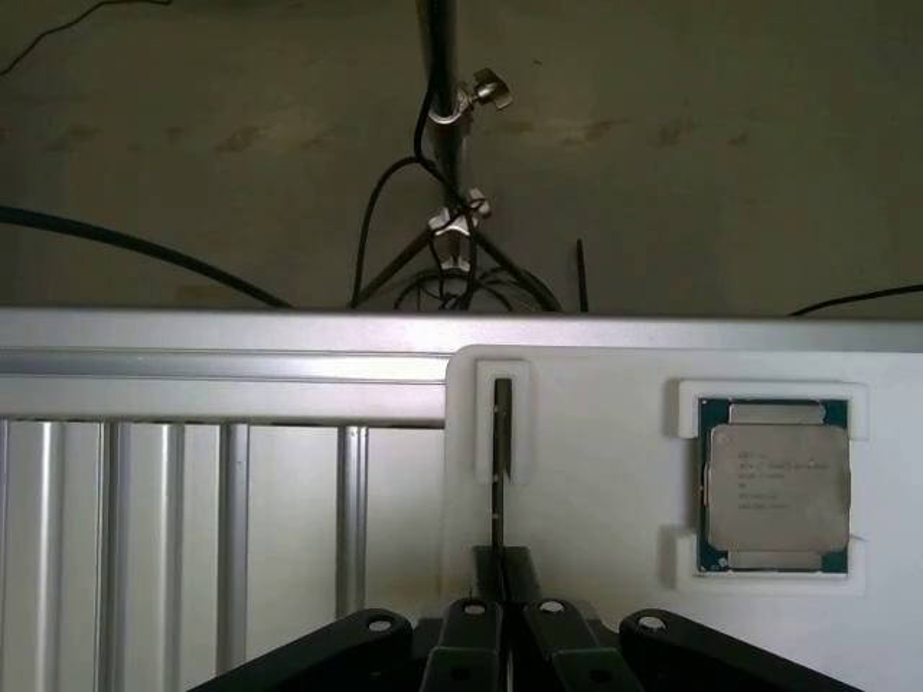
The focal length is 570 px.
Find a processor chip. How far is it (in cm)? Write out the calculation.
Pixel: (773, 511)
Edge pixels: (775, 402), (775, 570)
Size in pixels = 570 - 402 = 168 px
True size ≈ 5.0 cm
Depth = focal length * true size / size in pixels = 570 * 5.0 / 168 = 17.0 cm
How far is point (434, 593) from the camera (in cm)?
18.8
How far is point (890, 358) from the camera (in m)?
0.182
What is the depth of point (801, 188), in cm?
105.6
